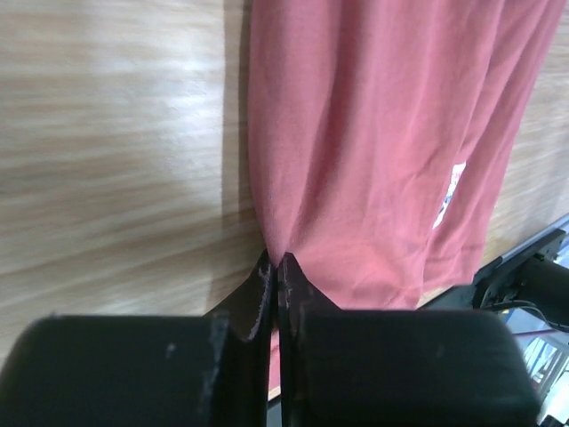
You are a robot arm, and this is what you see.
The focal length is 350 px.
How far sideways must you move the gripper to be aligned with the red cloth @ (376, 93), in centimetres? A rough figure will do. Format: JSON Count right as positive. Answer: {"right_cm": 4}
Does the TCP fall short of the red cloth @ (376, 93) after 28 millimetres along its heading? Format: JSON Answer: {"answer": true}
